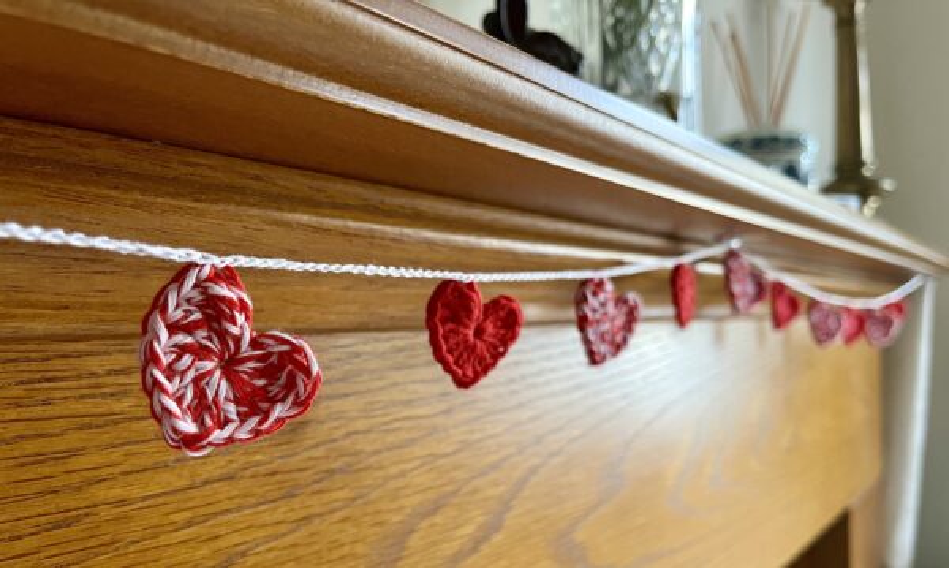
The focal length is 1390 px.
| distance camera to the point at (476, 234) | 31.7 in |
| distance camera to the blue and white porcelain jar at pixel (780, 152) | 50.4 in |
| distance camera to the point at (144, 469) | 27.4 in |
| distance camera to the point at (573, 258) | 34.7 in |
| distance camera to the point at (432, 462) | 31.9 in |
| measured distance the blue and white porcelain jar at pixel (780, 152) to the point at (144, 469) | 30.1 in |
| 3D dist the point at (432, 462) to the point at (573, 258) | 6.5 in |
